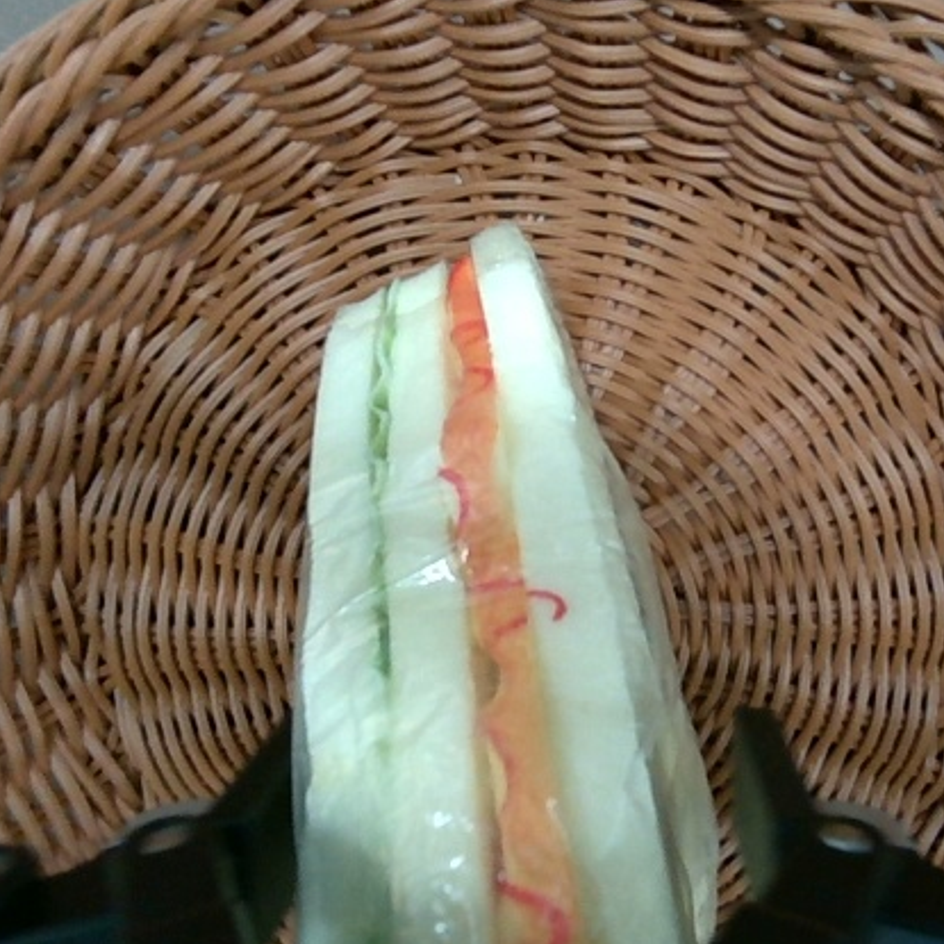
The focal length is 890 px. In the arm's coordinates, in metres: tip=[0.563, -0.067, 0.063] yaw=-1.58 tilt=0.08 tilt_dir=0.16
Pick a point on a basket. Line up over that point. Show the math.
Basket: at (940, 355)
Going straight down, the gripper lands at: (539, 740)
Offset right in the image ~ 0.087 m
Offset up in the image ~ 0.071 m
Image right, in the arm's axes = (cos(yaw), sin(yaw)) = (cos(-1.58), sin(-1.58)) = (-0.009, -1.000)
Image up, in the arm's axes = (-sin(yaw), cos(yaw)) = (1.000, -0.009)
Move = offset right * image right + offset up * image up = 0.087 * (-0.009, -1.000) + 0.071 * (1.000, -0.009) = (0.070, -0.088) m
Goal = tip + move = (0.563, -0.067) + (0.070, -0.088) = (0.633, -0.155) m
Distance to move = sqrt(0.070**2 + (-0.088)**2) = 0.112 m
Lined up before the move (within 0.02 m)? 0.112 >= 0.02, so no
